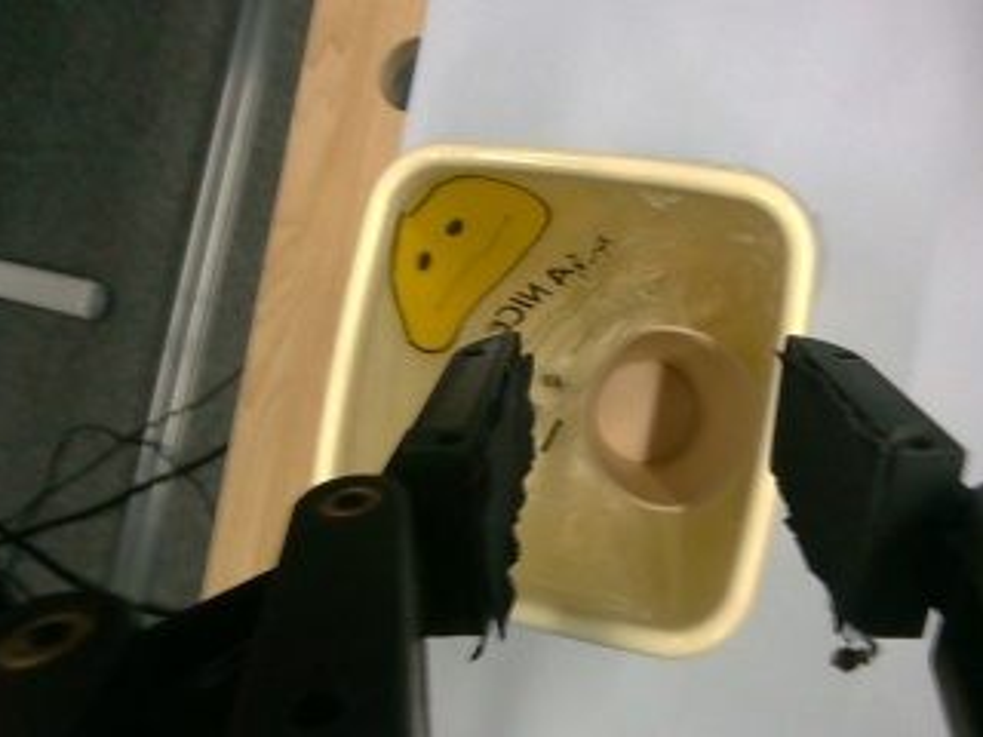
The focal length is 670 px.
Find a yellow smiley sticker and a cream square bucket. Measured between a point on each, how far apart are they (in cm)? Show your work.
Yellow smiley sticker: at (468, 231), depth ≈ 27.8 cm
Cream square bucket: at (637, 259), depth ≈ 30.4 cm
Gap in the image plane ≈ 7.3 cm
Depth gap = 30.4 - 27.8 = 2.6 cm
Distance = √(gap in the image plane² + depth gap²) = √(7.3² + 2.6²) = 7.7 cm
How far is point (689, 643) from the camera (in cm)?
20.6
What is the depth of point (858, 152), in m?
0.34
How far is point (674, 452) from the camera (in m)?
0.34
